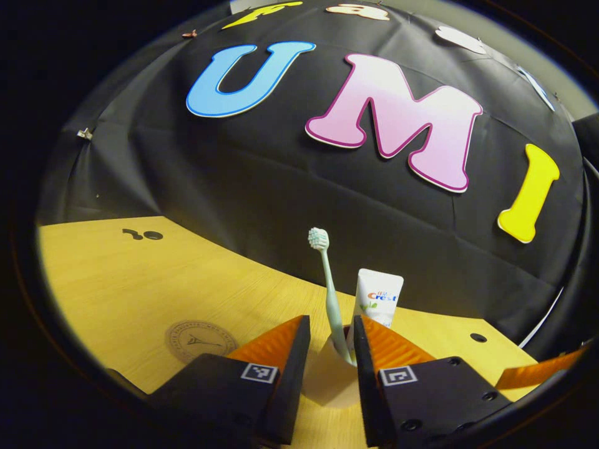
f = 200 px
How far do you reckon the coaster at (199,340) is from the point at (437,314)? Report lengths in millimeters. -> 544 mm.
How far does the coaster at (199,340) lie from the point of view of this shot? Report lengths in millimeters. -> 191 mm.
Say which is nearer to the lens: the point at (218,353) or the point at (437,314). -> The point at (218,353).
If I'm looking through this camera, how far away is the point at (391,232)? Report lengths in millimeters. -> 370 mm.
